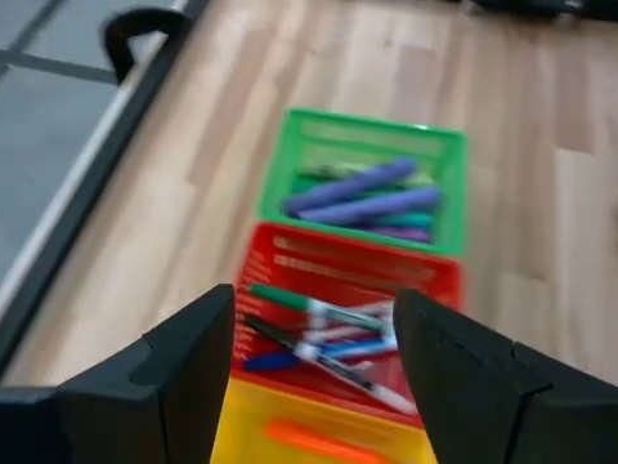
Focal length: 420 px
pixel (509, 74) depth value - 46.0 centimetres
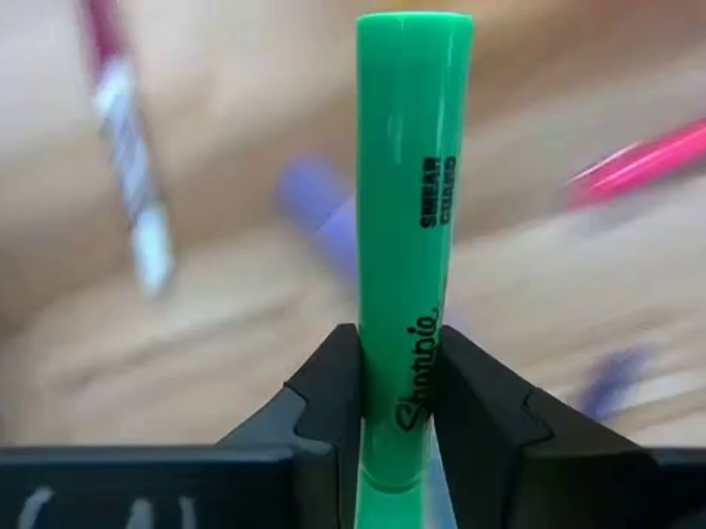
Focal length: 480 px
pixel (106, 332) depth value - 21.6 centimetres
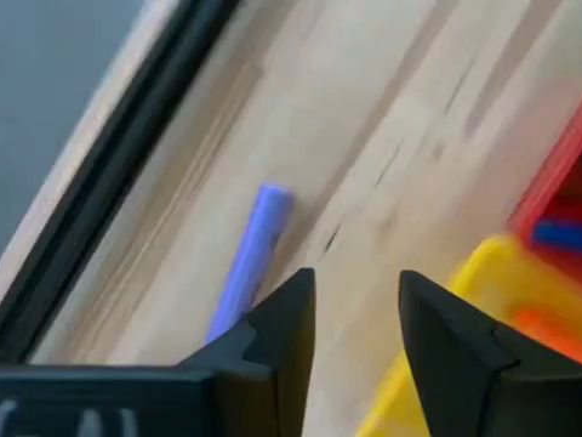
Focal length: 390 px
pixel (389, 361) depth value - 20.1 centimetres
